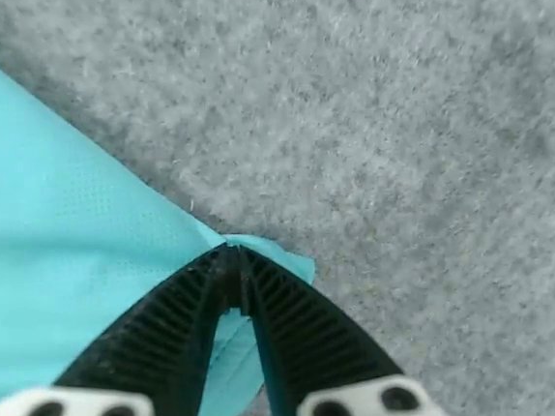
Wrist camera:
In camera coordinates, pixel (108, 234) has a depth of 0.130 m.
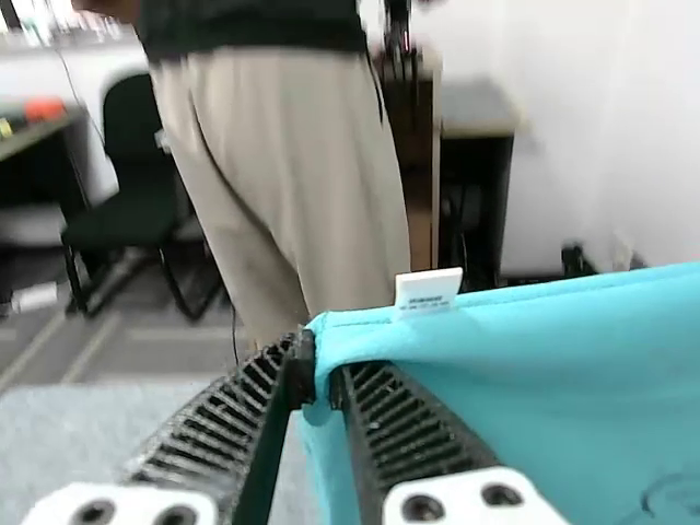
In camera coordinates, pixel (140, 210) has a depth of 1.779 m.
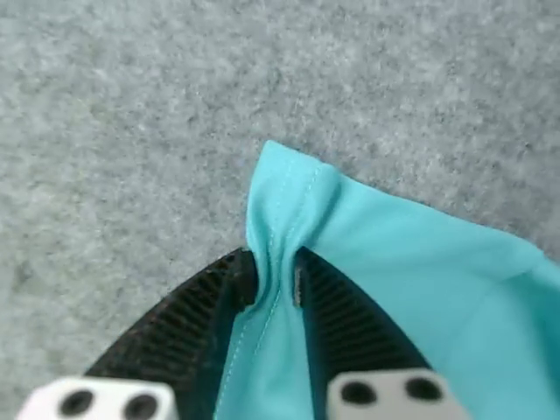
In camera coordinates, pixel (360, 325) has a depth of 0.098 m.
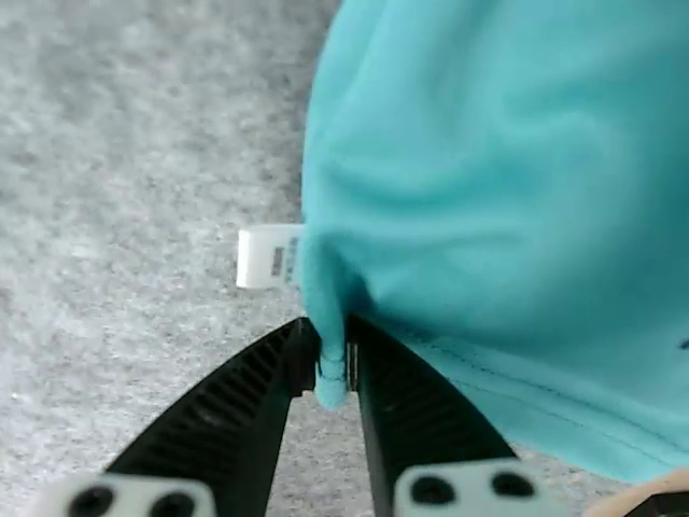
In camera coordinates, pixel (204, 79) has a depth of 0.094 m.
